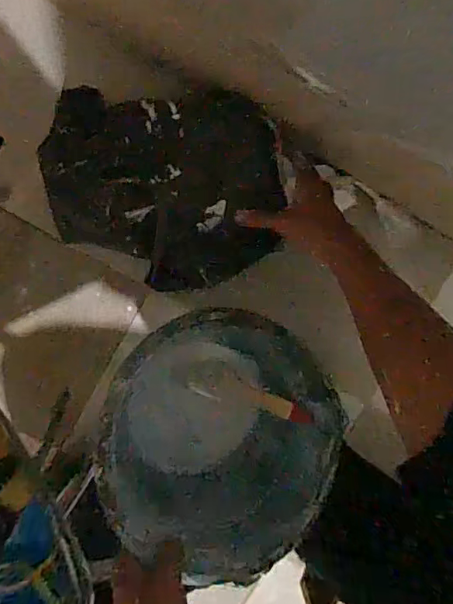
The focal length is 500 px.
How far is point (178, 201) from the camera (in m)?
0.63
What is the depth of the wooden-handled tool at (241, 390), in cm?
59.7
